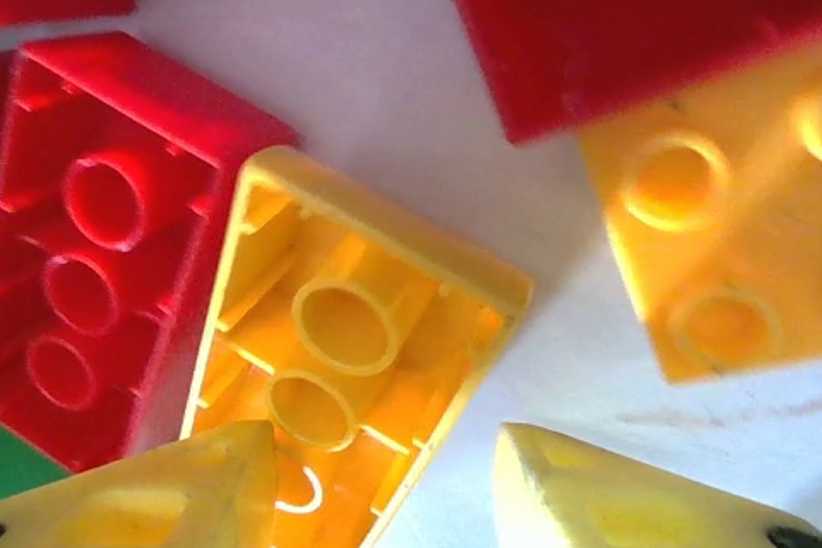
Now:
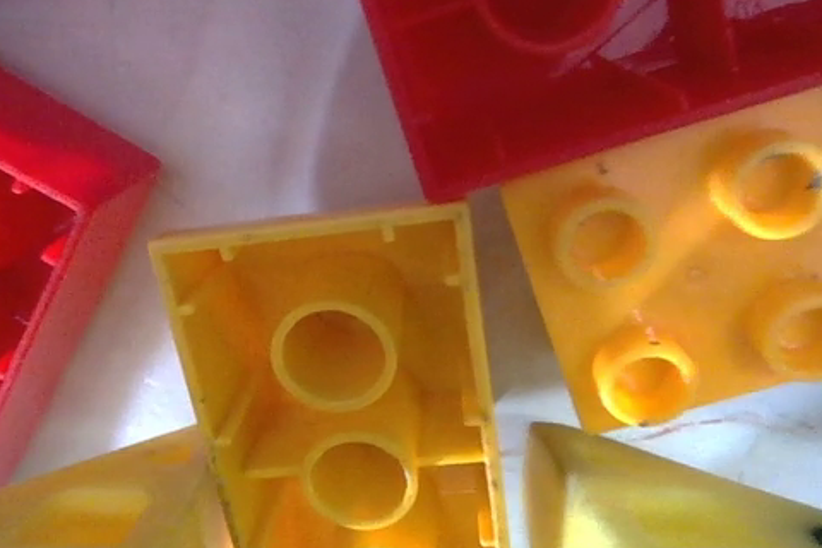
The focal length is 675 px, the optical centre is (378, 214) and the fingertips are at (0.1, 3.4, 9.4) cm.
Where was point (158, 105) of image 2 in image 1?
[297, 83]
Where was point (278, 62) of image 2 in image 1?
[397, 35]
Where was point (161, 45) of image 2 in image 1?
[298, 29]
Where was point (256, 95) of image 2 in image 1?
[379, 67]
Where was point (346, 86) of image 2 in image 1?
[459, 51]
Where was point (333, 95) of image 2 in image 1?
[448, 63]
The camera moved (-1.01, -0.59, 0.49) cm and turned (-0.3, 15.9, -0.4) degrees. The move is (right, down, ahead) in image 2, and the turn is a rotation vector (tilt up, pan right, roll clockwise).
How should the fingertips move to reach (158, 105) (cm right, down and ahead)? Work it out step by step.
Same point in image 1: (297, 83)
Lens distortion: small
With the camera's turn undone = (297, 83) rotated by (0.3, -15.9, 0.4) degrees = (96, 68)
Parallax in x = 96 - 158 = -62 px
Pixels from centre = 96 - 378 = -282 px
Depth = (focal length * move right - pixels from centre * move ahead) / parallax = (675 * (-1.01) - (-282) * 0.49) / (-62) = (-681.75 - (-138.18)) / (-62) = -543.57 / (-62) = 8.8 cm
Right of the camera = (x - centre x) * depth / focal length = (158 - 378) * 8.8 / 675 = -2.9 cm
Down from the camera = (y - centre y) * depth / focal length = (105 - 214) * 8.8 / 675 = -1.4 cm
Offset = (right, down, depth) - fingertips = (-2.9, -1.4, 8.8) - (0.1, 3.4, 9.4) = (-3.0, -4.8, -0.6) cm
Would the fingertips close on that exact spot? no
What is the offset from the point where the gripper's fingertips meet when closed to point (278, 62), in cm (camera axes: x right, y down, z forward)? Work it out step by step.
Same point in image 1: (397, 35)
Lens distortion: small
With the camera's turn undone = (397, 35) rotated by (0.3, -15.9, 0.4) degrees = (207, 25)
Parallax in x = 207 - 278 = -71 px
Pixels from centre = 207 - 378 = -171 px
Depth = (focal length * move right - pixels from centre * move ahead) / parallax = (675 * (-1.01) - (-171) * 0.49) / (-71) = (-681.75 - (-83.79)) / (-71) = -597.96 / (-71) = 8.4 cm
Right of the camera = (x - centre x) * depth / focal length = (278 - 378) * 8.4 / 675 = -1.2 cm
Down from the camera = (y - centre y) * depth / focal length = (62 - 214) * 8.4 / 675 = -1.9 cm
Offset = (right, down, depth) - fingertips = (-1.2, -1.9, 8.4) - (0.1, 3.4, 9.4) = (-1.3, -5.3, -1.0) cm
Would the fingertips close on that exact spot? no
